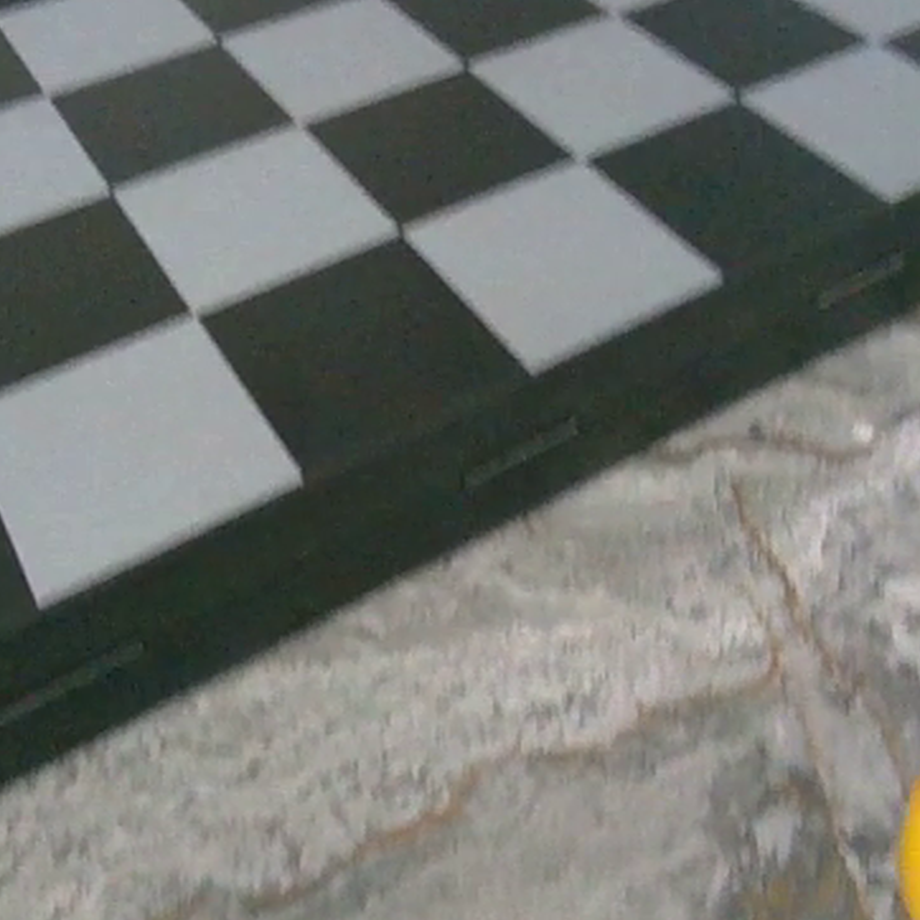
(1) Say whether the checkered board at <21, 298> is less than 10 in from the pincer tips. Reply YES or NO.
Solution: YES
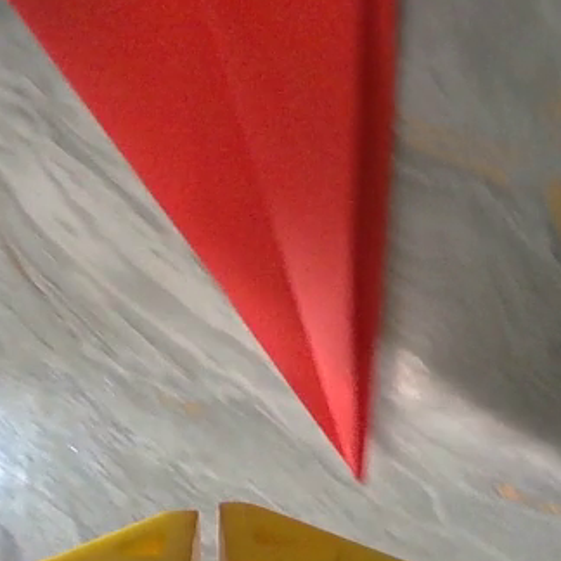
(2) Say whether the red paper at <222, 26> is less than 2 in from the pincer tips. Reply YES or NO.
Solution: NO
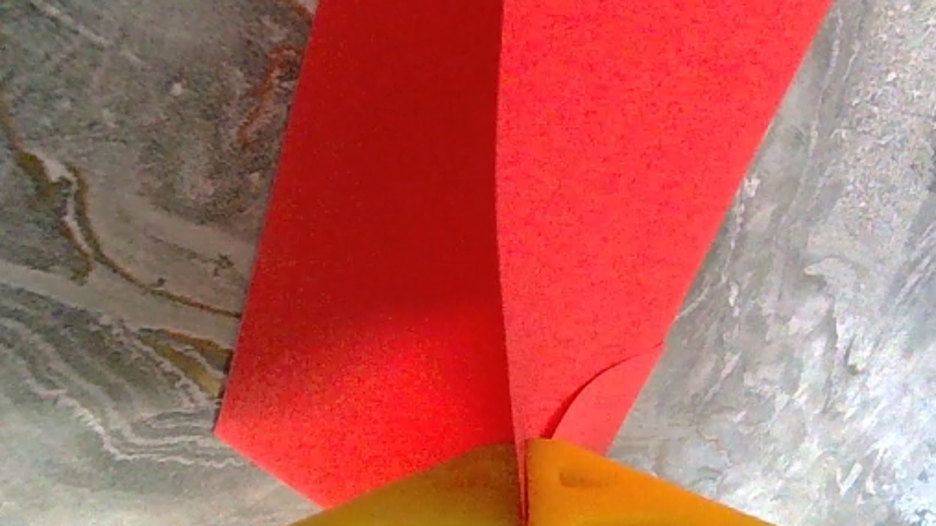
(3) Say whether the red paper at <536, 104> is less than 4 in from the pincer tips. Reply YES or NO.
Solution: YES
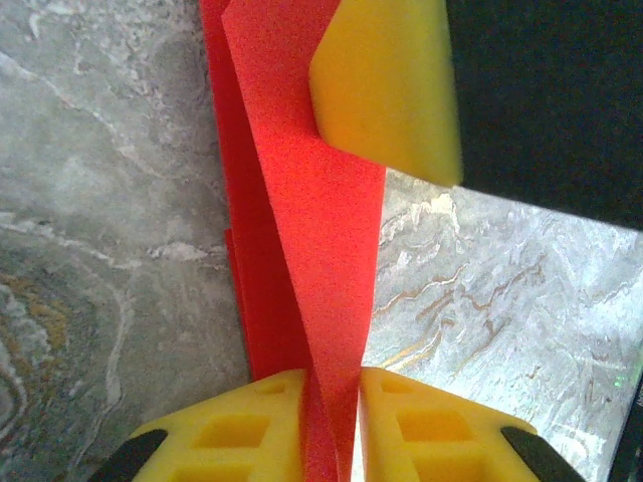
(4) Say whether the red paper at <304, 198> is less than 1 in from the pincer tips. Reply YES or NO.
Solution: NO
